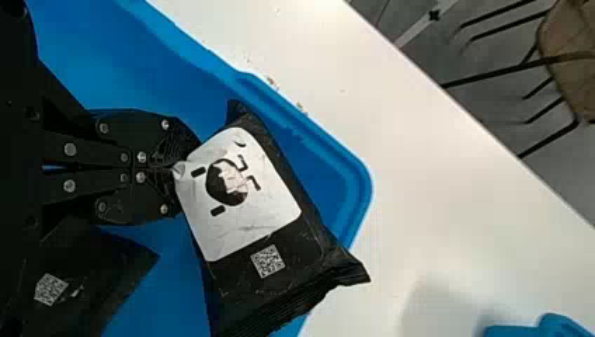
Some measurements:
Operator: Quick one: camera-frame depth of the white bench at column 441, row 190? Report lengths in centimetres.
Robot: 34.4 centimetres.
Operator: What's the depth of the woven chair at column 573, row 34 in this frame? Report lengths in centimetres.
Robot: 118.8 centimetres.
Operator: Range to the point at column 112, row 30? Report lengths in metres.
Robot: 0.201 metres.
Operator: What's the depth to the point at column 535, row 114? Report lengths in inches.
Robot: 66.9 inches.
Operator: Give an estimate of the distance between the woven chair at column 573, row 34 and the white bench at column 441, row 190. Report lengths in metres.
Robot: 1.367 metres.
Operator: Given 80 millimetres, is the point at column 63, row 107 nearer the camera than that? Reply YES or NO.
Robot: NO.
